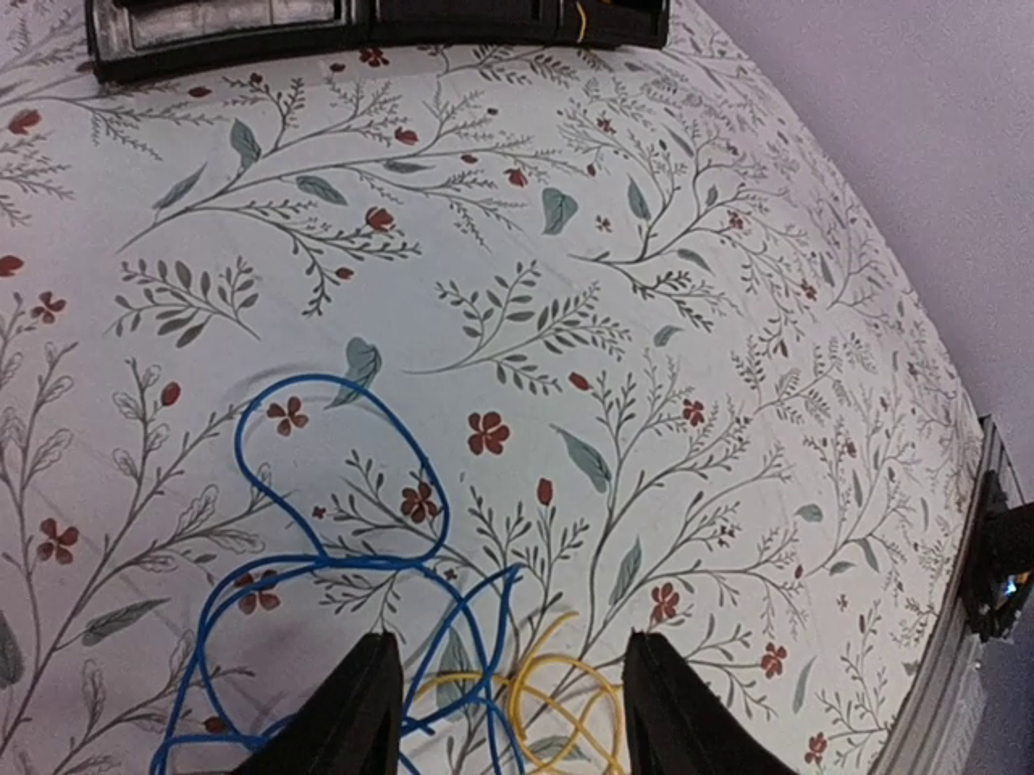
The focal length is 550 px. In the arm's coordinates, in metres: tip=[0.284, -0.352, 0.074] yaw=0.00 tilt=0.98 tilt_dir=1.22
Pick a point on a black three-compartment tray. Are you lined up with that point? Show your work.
Black three-compartment tray: pixel (141, 39)
Spot straight below the gripper: (405, 643)
Offset right in the picture: about -0.137 m
Offset up in the picture: about 0.183 m
Picture right, in the arm's axes = (cos(yaw), sin(yaw)) = (cos(0.00), sin(0.00)) = (1.000, 0.000)
Picture up, in the arm's axes = (-sin(yaw), cos(yaw)) = (0.000, 1.000)
Move = offset right * picture right + offset up * picture up = -0.137 * (1.000, 0.000) + 0.183 * (0.000, 1.000) = (-0.137, 0.183) m
Goal = tip + move = (0.284, -0.352) + (-0.137, 0.183) = (0.147, -0.169) m
Distance to move = sqrt((-0.137)^2 + 0.183^2) = 0.229 m
Lined up (within 0.02 m)? 0.229 >= 0.02, so no
